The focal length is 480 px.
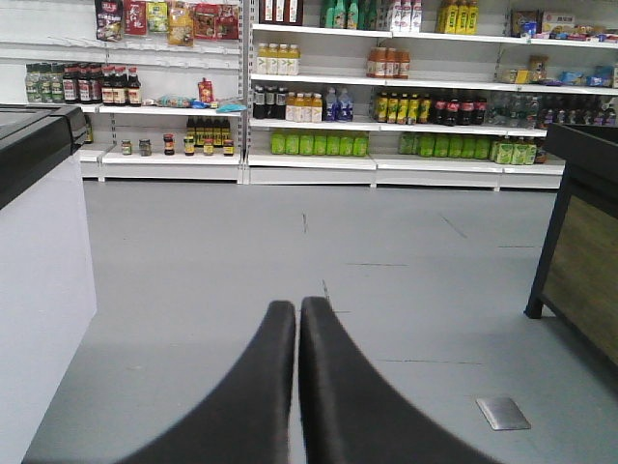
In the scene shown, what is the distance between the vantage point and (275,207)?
2795mm

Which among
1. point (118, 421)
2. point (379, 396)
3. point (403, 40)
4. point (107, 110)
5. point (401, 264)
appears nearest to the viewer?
point (379, 396)

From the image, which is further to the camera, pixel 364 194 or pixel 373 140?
pixel 373 140

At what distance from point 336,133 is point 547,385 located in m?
2.189

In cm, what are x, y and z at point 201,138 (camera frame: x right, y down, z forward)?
(-67.7, -50.7, 331.4)

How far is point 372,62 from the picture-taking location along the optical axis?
10.517 ft

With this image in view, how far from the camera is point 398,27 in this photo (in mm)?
3033

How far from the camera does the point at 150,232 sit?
2371mm

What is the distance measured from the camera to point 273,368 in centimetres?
9.7

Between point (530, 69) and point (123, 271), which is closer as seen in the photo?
point (123, 271)

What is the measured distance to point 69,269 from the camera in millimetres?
973

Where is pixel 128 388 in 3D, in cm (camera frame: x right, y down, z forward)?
(-48.5, 50.2, 137.3)

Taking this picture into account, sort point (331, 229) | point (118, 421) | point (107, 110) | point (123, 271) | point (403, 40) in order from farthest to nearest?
point (403, 40)
point (107, 110)
point (331, 229)
point (123, 271)
point (118, 421)

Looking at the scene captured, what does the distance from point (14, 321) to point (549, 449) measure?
1.290m

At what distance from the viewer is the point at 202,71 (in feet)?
10.731

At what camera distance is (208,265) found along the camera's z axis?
6.836 feet

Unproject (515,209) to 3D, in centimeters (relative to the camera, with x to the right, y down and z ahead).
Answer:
(135.4, -1.7, 301.7)

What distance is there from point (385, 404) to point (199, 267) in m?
2.046

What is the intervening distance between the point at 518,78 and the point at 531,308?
195.8cm

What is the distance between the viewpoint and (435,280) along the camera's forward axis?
207.4 cm

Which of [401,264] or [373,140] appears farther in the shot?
[373,140]

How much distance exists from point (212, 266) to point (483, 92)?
243.2 cm

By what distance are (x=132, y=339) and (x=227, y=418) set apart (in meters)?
1.635
